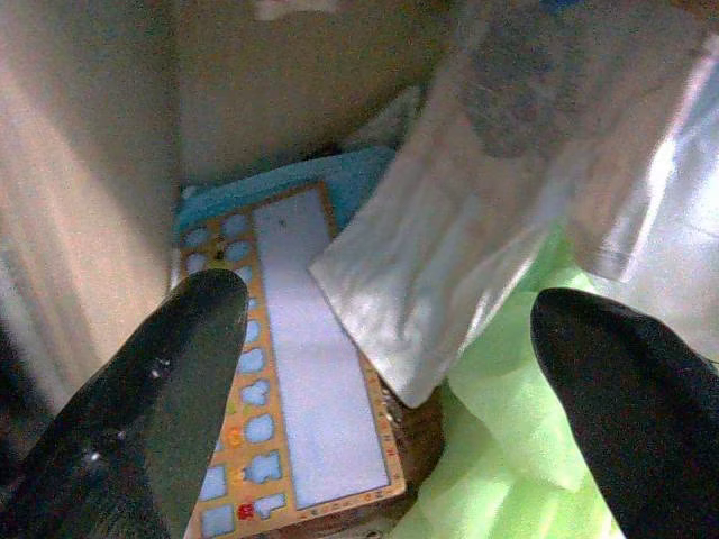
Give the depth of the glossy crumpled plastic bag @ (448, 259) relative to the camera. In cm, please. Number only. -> 44.0
